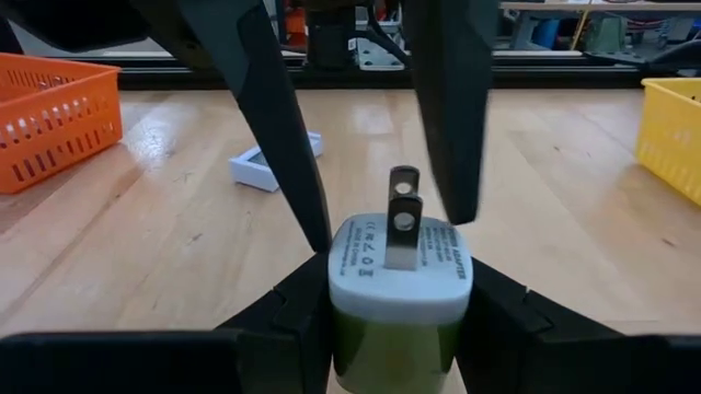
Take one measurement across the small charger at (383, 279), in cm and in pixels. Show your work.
Real span: about 3.0 cm
Opposite edges: (329, 279), (472, 279)
Span in the image = 472 - 329 = 143 px
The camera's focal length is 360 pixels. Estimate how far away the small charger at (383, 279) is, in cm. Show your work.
Depth = focal length * real span / span in the image = 360 * 3.0 / 143 = 7.6 cm
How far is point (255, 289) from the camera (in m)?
0.165
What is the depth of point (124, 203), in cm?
22.1
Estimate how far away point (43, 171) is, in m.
0.238
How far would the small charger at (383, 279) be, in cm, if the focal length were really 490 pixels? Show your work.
Depth = focal length * real span / span in the image = 490 * 3.0 / 143 = 10.3 cm
